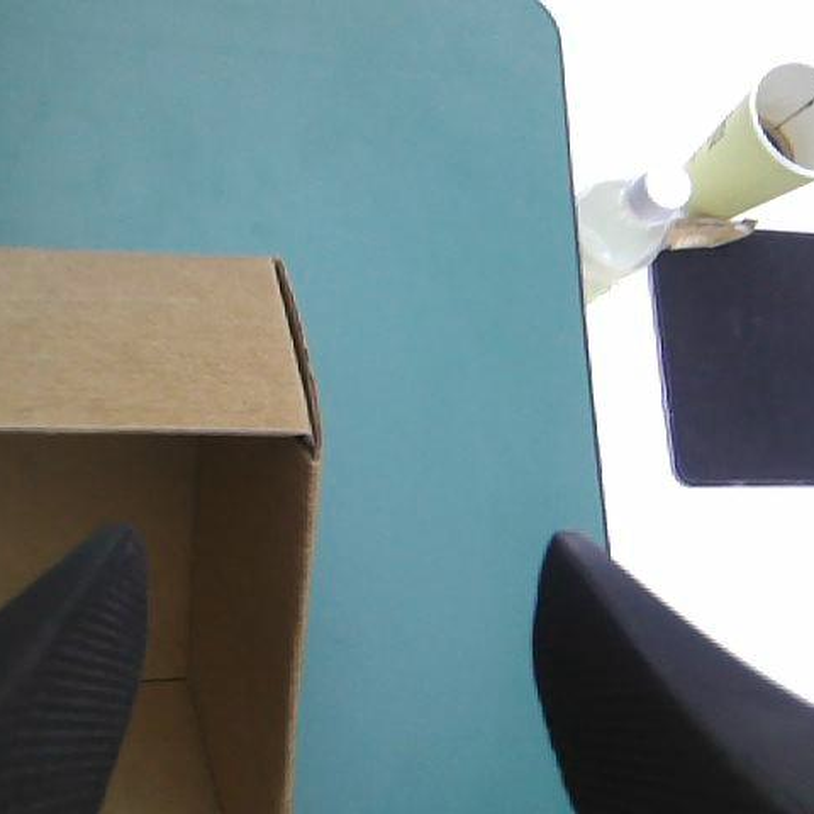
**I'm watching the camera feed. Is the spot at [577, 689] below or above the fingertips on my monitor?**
The spot at [577, 689] appears below the fingertips in the 2D image.

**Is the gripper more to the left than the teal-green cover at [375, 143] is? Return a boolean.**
True

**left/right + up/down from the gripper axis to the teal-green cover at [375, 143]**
Shift 18 millimeters right and 30 millimeters up.

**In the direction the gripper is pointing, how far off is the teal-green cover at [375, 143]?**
Estimated 331 millimeters.

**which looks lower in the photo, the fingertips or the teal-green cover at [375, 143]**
The fingertips are lower in the photo.

